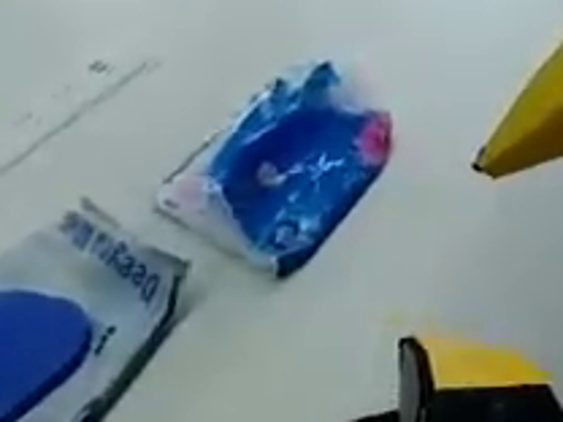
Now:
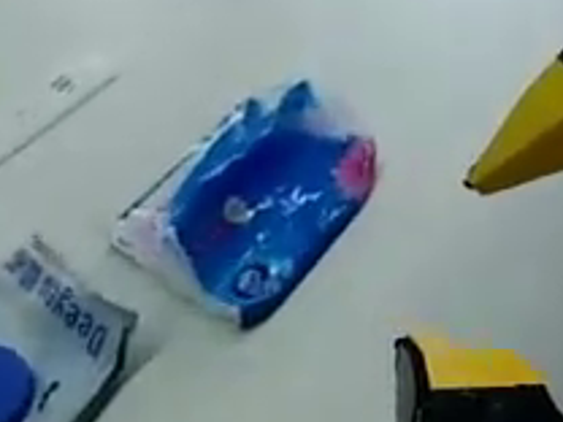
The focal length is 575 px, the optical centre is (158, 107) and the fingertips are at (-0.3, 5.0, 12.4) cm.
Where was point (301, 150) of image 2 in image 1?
[325, 123]
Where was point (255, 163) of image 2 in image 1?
[285, 134]
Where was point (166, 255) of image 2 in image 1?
[212, 212]
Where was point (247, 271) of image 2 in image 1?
[282, 227]
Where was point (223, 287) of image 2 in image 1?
[263, 239]
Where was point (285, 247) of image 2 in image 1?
[313, 206]
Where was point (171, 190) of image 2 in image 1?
[209, 158]
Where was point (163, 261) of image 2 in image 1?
[209, 217]
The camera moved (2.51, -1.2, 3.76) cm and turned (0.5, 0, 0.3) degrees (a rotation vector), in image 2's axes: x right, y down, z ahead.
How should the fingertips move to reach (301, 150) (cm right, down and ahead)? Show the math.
Same point in image 1: (325, 123)
Lens distortion: too large to triangulate
Estimated depth: about 32.6 cm
Right of the camera: about 8.3 cm
Down from the camera: about 2.5 cm
Offset = (right, down, depth) - fingertips = (8.3, 2.5, 32.6) - (-0.3, 5.0, 12.4) = (8.6, -2.5, 20.2) cm
If I closed now, would that point be between the fingertips? no
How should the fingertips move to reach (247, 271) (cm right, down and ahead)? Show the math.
Same point in image 1: (282, 227)
Lens distortion: too large to triangulate
Estimated depth: about 27.4 cm
Right of the camera: about 4.4 cm
Down from the camera: about 8.1 cm
Offset = (right, down, depth) - fingertips = (4.4, 8.1, 27.4) - (-0.3, 5.0, 12.4) = (4.7, 3.1, 15.0) cm
If I closed now, would that point be between the fingertips? no
